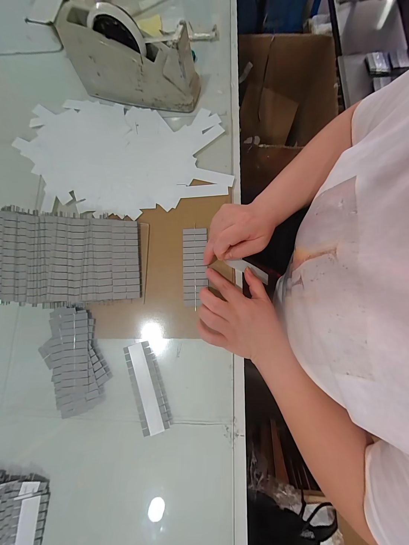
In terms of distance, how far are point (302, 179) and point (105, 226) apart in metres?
0.313

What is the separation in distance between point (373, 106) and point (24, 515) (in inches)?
27.72

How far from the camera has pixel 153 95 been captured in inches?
15.66

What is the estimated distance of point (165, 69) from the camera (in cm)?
36.3

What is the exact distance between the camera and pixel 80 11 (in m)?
0.346

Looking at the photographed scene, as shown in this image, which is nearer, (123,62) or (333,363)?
(333,363)

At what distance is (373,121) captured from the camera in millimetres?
271

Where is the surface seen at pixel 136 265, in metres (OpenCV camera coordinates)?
(-0.109, -0.010, 0.353)

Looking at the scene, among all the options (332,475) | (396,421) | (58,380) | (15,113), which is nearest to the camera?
(396,421)

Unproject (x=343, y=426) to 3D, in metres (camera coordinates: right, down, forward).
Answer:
(0.161, 0.178, 0.257)

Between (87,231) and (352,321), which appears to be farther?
(87,231)

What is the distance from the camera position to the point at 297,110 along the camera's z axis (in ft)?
3.092

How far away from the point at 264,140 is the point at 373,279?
39.66 inches

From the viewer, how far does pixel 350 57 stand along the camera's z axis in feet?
2.800

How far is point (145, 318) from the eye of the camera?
346mm

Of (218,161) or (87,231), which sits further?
(218,161)

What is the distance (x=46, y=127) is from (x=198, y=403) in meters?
0.560

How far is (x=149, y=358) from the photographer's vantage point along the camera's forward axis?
333 millimetres

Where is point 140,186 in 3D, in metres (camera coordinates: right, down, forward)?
(-0.109, -0.148, 0.380)

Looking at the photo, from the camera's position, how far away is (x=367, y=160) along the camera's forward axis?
231 millimetres

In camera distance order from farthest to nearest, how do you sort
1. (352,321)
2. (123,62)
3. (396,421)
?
(123,62)
(352,321)
(396,421)

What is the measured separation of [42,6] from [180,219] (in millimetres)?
453

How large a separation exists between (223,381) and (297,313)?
0.488ft
